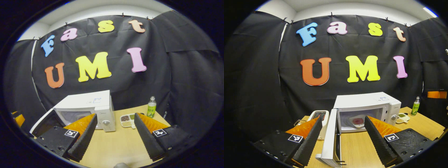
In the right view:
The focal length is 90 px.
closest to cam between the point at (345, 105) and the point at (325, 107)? Going with the point at (345, 105).
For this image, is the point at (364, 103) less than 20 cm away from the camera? no
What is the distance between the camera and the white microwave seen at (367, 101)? I'd estimate 44.3 cm.
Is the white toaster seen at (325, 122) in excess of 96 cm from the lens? no
